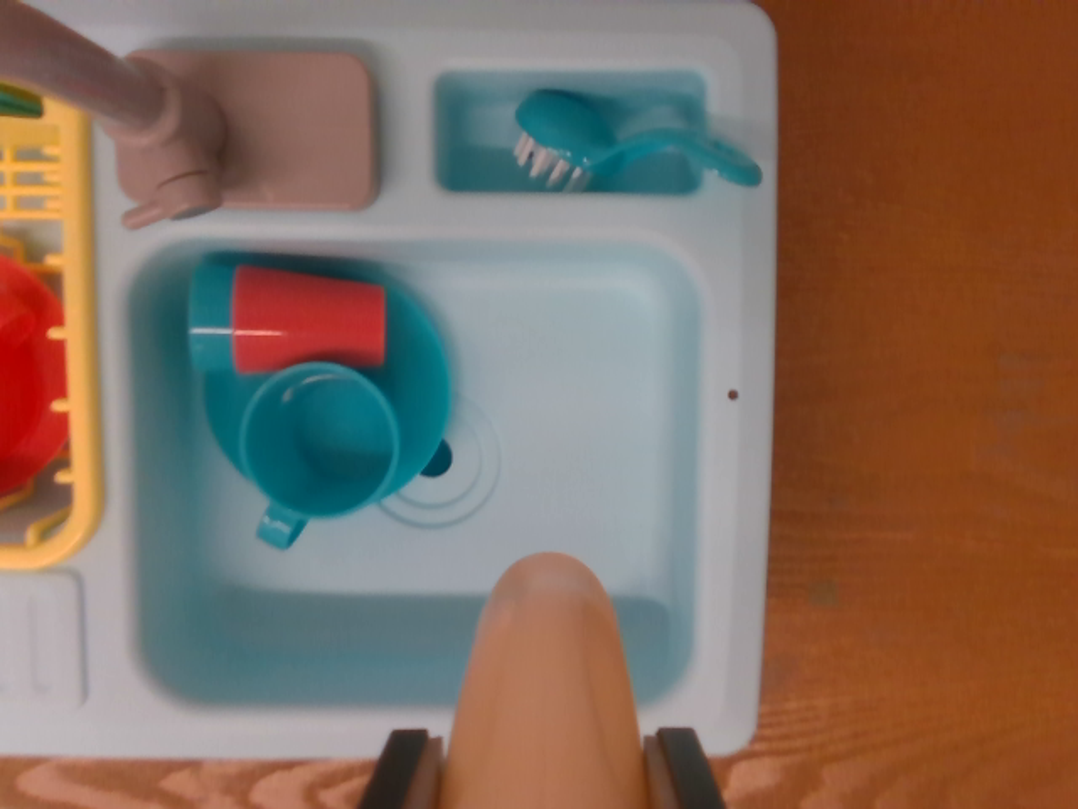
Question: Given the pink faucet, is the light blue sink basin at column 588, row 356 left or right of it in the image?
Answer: right

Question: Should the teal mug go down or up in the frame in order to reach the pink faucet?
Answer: up

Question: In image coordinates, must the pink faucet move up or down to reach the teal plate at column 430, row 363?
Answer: down

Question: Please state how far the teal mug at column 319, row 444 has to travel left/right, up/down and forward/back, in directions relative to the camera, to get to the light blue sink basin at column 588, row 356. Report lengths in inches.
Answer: right by 4.3 inches / up by 1.4 inches / back by 0.0 inches

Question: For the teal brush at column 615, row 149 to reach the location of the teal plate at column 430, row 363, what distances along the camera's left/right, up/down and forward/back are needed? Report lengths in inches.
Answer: left by 2.8 inches / down by 2.8 inches / forward by 2.2 inches

